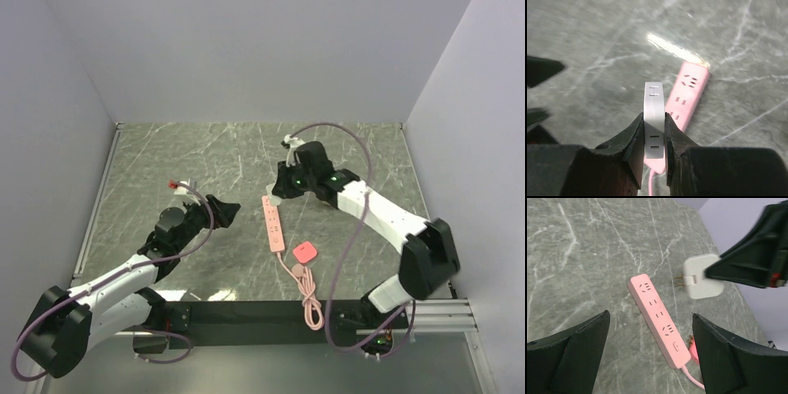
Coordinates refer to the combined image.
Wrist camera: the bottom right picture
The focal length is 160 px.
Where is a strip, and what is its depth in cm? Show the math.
Position in the image: (657, 318)
Edges: (634, 276), (692, 381)
Span in pixels = sqrt((692 - 634)**2 + (381 - 276)**2) = 120 px
Real span ~ 24.5 cm
Distance = focal length * real span / span in pixels = 160 * 24.5 / 120 = 32.7 cm
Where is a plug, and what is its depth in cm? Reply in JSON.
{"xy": [691, 345], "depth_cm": 36.9}
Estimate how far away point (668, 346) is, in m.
0.307
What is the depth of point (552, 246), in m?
0.281
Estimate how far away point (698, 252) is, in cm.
60.9
